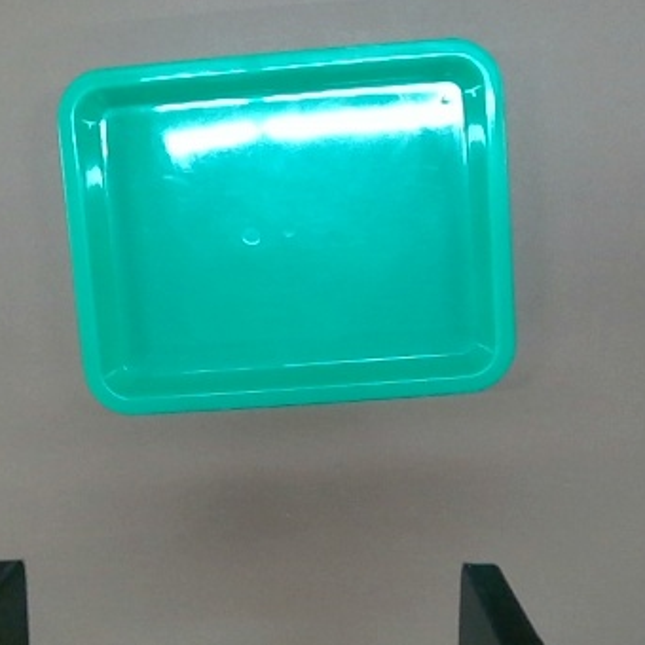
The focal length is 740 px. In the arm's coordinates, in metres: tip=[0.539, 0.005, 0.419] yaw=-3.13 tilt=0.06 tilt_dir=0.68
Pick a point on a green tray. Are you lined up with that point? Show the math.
Green tray: at (289, 219)
Going straight down, the gripper lands at: (305, 313)
Error right in the picture ≈ -0.011 m
Error up in the picture ≈ 0.074 m
Picture right, in the arm's axes = (cos(yaw), sin(yaw)) = (cos(-3.13), sin(-3.13)) = (-1.000, -0.012)
Picture up, in the arm's axes = (-sin(yaw), cos(yaw)) = (0.012, -1.000)
Move = error right · picture right + error up · picture up = -0.011 · (-1.000, -0.012) + 0.074 · (0.012, -1.000) = (0.012, -0.074) m
Goal = tip + move = (0.539, 0.005) + (0.012, -0.074) = (0.551, -0.069) m
Distance to move = √(0.012² + (-0.074)²) = 0.075 m
Lined up (within 0.02 m)? 0.075 ≥ 0.02, so no
